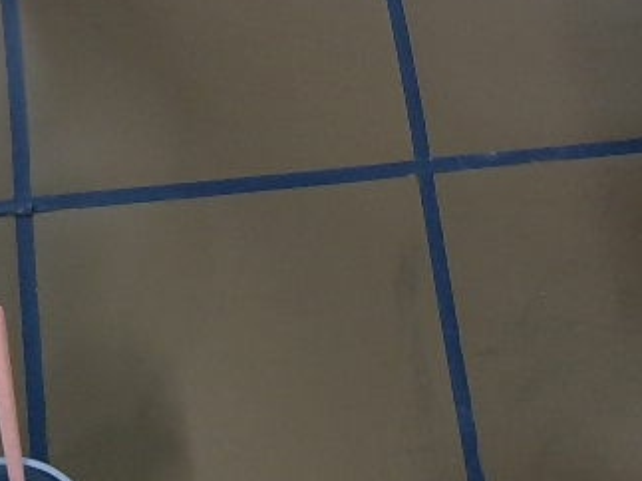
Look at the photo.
### If I'm looking through this camera, how far away is pixel x=599, y=0?
1) 62.1 centimetres 2) 29.0 centimetres
1

### How far does the camera sit from pixel x=78, y=142?
1) 35.0 centimetres 2) 22.5 centimetres 3) 54.6 centimetres
3

### So how much further back is pixel x=416, y=167 than pixel x=66, y=458, then?
1) 7.5 centimetres 2) 4.4 centimetres 3) 2.6 centimetres 4) 1.5 centimetres
1

